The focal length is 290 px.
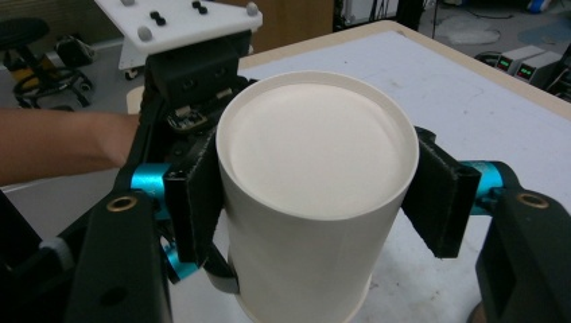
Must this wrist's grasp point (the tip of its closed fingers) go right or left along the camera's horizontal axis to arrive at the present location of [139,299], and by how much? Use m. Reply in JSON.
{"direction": "left", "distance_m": 0.032}

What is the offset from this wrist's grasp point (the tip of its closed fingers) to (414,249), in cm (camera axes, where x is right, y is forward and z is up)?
(10.6, 14.8, -7.3)

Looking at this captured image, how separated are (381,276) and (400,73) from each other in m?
0.348

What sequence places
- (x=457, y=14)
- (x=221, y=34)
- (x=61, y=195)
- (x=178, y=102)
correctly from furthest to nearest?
(x=457, y=14), (x=61, y=195), (x=178, y=102), (x=221, y=34)

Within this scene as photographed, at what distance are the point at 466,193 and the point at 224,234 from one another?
243mm

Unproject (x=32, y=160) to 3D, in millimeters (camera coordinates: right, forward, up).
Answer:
(-237, 272, 0)

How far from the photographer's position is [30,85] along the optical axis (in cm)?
169.7

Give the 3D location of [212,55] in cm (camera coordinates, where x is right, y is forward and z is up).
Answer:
(-3.8, 15.3, 5.5)

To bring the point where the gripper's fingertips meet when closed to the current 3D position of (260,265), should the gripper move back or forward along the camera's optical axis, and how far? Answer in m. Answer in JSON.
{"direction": "back", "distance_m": 0.024}

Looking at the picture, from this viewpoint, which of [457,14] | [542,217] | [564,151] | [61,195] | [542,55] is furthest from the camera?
[457,14]

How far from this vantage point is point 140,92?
19.33 inches

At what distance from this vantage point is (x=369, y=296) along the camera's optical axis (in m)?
0.235

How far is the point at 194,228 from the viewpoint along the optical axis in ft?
0.253

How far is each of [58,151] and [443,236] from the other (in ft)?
1.036

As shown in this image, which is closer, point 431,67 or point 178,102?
point 178,102

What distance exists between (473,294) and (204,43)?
0.266m

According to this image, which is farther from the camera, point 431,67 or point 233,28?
point 431,67

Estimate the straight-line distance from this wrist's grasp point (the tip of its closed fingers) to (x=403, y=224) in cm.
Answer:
20.4

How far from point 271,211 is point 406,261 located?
22.7cm

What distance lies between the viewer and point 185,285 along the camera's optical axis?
254mm

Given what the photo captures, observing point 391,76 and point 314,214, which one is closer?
point 314,214

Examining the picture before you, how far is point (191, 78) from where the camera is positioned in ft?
0.499

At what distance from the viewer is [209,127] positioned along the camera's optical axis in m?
0.169

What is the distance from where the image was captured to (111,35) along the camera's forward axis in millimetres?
2228

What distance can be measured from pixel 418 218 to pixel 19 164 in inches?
13.60

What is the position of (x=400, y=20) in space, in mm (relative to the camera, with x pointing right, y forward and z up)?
(519, 1308, 631)

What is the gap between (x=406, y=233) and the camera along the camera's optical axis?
0.272 m
